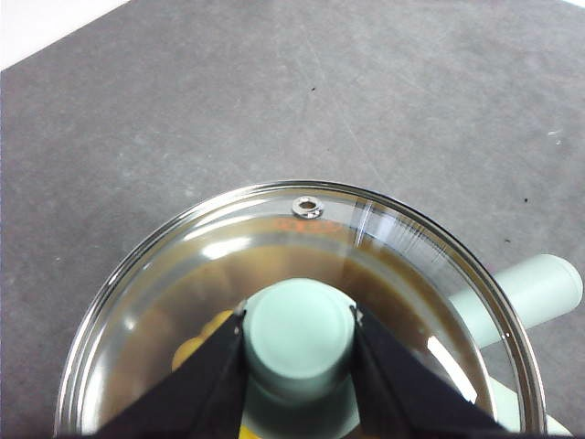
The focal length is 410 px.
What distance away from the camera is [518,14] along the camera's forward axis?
1.821 ft

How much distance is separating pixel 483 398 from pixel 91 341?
0.447 ft

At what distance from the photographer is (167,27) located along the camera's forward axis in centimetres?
51.4

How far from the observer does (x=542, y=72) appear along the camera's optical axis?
487 millimetres

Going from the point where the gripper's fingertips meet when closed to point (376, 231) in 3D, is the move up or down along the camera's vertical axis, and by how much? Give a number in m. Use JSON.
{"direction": "up", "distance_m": 0.025}

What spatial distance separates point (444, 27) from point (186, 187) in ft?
1.287

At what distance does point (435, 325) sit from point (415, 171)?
10.55 inches

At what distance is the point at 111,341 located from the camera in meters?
0.149

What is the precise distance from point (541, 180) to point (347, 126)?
192 millimetres

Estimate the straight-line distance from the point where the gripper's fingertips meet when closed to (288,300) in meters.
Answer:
0.018

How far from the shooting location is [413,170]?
1.314 ft

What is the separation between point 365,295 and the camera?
0.165 metres

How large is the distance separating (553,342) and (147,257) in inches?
11.85

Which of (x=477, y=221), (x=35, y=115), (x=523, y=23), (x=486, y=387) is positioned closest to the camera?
(x=486, y=387)

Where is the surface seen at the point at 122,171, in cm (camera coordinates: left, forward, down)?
(16.5, 38.7, -4.5)

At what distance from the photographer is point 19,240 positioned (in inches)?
13.54

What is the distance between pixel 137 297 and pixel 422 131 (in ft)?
1.159

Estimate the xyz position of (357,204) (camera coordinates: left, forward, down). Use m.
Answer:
(-0.025, 0.177, -0.007)

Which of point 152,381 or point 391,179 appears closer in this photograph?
point 152,381

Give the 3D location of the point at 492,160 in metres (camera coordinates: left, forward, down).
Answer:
(-0.189, 0.410, -0.058)

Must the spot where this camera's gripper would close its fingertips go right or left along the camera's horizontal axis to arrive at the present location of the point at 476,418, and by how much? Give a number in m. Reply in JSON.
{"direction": "right", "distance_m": 0.028}

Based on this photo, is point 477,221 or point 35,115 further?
point 35,115

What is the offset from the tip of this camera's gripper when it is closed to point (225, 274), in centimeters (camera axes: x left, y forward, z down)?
(3.1, 4.3, -0.8)

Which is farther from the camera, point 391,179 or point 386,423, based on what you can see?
point 391,179

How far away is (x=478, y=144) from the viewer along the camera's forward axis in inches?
16.58

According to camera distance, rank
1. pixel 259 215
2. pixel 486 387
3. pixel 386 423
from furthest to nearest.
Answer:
1. pixel 259 215
2. pixel 486 387
3. pixel 386 423

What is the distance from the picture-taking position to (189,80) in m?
0.461
